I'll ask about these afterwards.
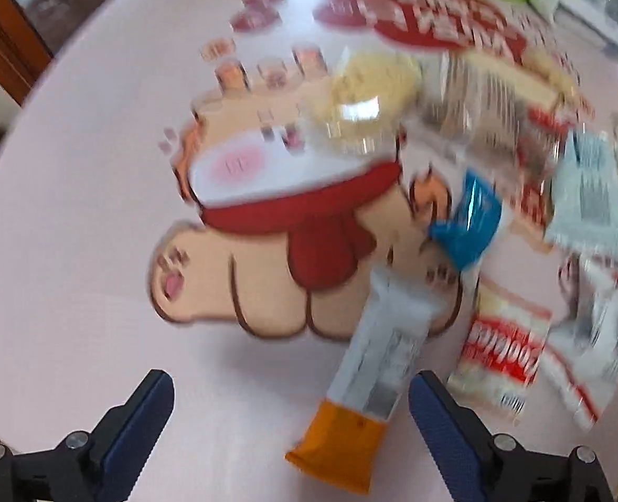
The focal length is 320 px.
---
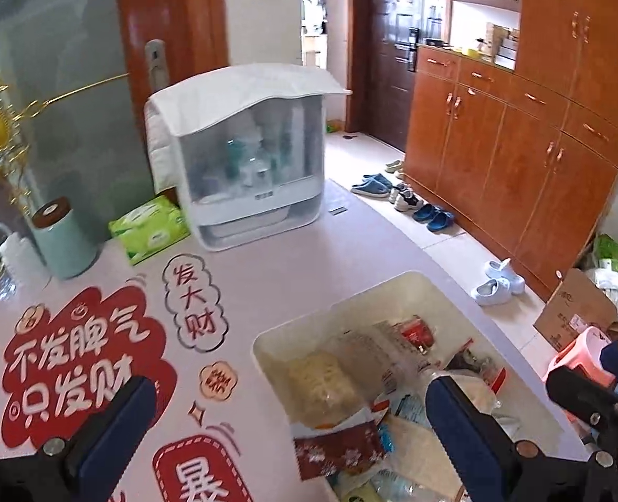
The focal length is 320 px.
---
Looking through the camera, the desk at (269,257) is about 0.530 meters away.
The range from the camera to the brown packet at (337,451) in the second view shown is 0.217 meters.
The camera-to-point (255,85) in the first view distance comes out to 0.246 meters.
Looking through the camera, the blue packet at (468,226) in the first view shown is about 0.182 meters away.
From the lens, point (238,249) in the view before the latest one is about 0.197 meters away.
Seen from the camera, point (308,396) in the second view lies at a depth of 0.309 meters.
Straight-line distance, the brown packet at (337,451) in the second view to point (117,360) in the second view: 0.321 meters.
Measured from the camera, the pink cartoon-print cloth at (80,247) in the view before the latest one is 0.196 meters away.
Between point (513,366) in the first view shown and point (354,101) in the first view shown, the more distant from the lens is point (354,101) in the first view shown.
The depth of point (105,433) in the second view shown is 0.064 meters.
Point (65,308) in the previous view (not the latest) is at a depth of 0.180 meters.
